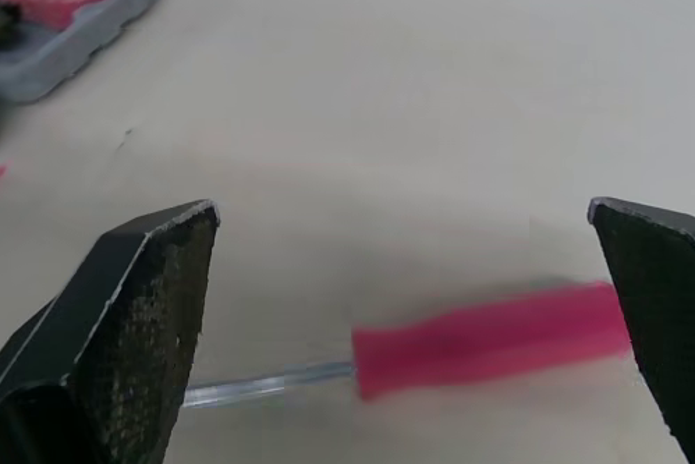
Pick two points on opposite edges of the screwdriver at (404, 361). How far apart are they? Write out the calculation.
Real size ≈ 1.7 cm
Endpoints: (397, 326), (410, 389)
Size in pixels = √((410 − 397)² + (389 − 326)²) = 64 px
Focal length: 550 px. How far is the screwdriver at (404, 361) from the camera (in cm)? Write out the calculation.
Distance from the camera = focal length × real size ÷ size in pixels = 550 × 1.7 ÷ 64 = 14.6 cm
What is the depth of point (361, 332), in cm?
15.3
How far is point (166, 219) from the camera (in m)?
0.082
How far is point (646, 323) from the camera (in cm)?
8.3
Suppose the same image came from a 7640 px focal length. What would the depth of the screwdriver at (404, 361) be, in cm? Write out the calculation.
Distance from the camera = focal length × real size ÷ size in pixels = 7640 × 1.7 ÷ 64 = 202.9 cm
